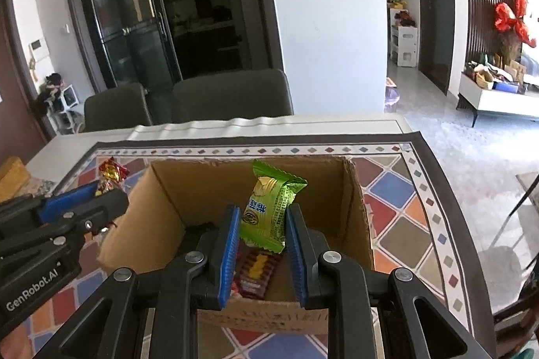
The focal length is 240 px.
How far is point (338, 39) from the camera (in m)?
1.157
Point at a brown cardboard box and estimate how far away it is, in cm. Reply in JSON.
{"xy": [176, 193], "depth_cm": 29.9}
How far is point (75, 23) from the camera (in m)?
1.284
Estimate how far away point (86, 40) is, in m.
1.411
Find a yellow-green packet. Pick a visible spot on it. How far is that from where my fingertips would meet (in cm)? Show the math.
Where the fingertips would meet: at (264, 212), depth ≈ 12.9 cm
Yellow-green packet: at (277, 188), depth ≈ 11.8 cm
Ahead = object depth − fingertip depth = 11.8 − 12.9 = -1.1 cm
Right of the fingertips ≈ 0.6 cm
Down from the fingertips ≈ -1.6 cm
Total distance = √(ahead² + right² + down²) = √((-1.1)² + 0.6² + (-1.6)²) = 2.0 cm
